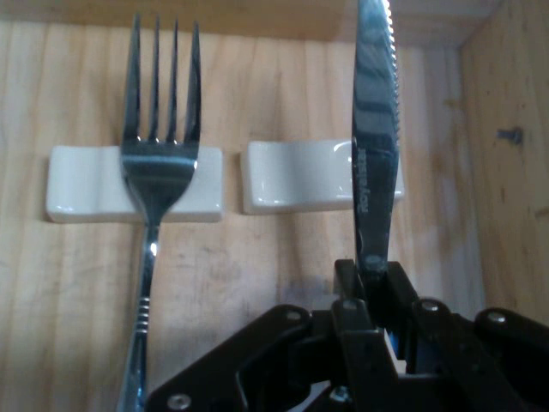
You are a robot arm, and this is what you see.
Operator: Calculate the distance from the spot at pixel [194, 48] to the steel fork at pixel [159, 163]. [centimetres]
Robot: 6.0
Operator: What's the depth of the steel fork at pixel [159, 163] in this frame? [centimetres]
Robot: 22.3
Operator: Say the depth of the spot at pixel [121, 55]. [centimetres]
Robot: 25.7
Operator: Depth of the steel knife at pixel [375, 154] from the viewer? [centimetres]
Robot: 16.0
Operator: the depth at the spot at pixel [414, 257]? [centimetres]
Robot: 25.4
